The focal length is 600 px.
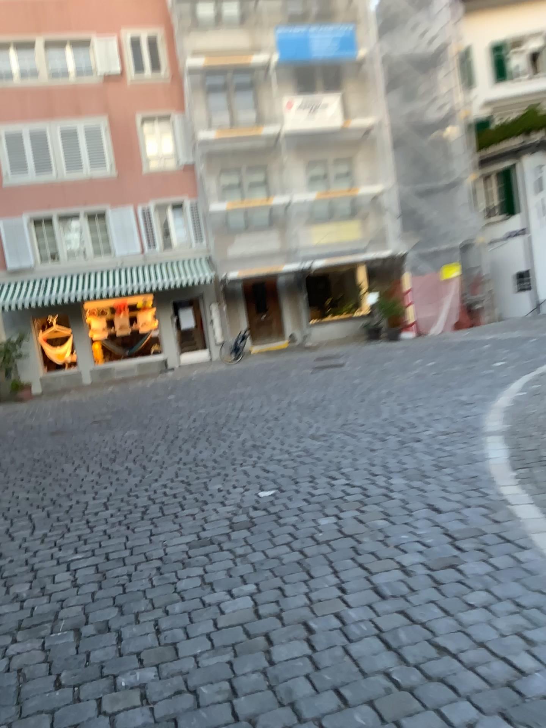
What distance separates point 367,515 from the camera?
3783 mm

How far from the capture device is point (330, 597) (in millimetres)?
2779

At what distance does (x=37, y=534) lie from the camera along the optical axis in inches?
164

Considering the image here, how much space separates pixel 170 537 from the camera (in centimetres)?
380

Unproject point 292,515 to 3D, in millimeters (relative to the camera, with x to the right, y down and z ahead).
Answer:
(139, 1040, 3959)

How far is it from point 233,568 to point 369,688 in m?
1.25

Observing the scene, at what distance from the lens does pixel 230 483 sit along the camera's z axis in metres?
4.83

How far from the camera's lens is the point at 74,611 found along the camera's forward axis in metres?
2.96

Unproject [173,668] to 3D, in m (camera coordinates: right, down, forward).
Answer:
(-0.39, 1.23, 2.38)

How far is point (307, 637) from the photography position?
247 centimetres

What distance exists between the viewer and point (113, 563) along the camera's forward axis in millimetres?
3500

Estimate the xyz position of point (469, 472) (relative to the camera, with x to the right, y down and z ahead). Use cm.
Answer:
(143, 84, 439)

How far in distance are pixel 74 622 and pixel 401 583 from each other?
1.55m

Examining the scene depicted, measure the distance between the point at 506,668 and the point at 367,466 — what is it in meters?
2.73

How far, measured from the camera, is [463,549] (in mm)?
3119
